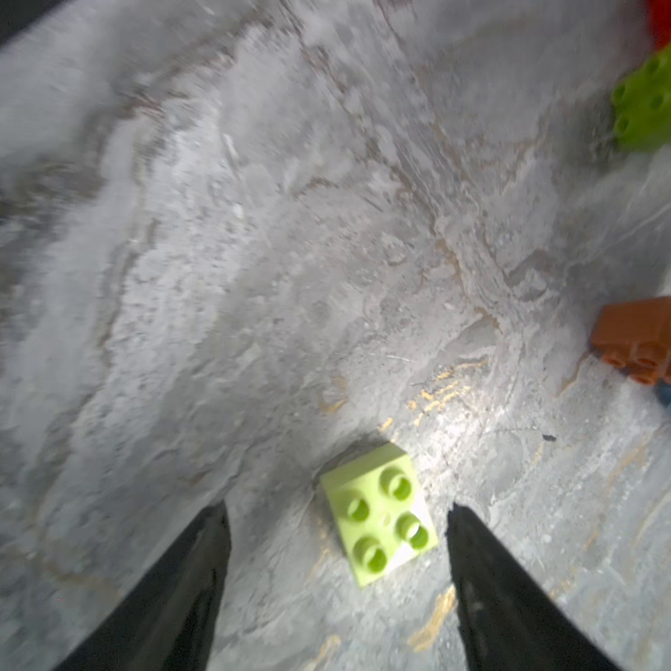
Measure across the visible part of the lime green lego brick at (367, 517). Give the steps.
Actual size ≈ 3.1 cm
Opposite edges: (337, 529), (422, 496)
Apparent size = sqrt((422 - 337)^2 + (529 - 496)^2) = 91 px
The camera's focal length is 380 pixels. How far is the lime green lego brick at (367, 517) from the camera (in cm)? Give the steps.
Distance = focal length * actual size / apparent size = 380 * 3.1 / 91 = 12.9 cm
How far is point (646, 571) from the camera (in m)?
0.17
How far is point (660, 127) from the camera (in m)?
0.17
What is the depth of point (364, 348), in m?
0.15
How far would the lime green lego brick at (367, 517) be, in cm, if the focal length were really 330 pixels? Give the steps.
Distance = focal length * actual size / apparent size = 330 * 3.1 / 91 = 11.2 cm
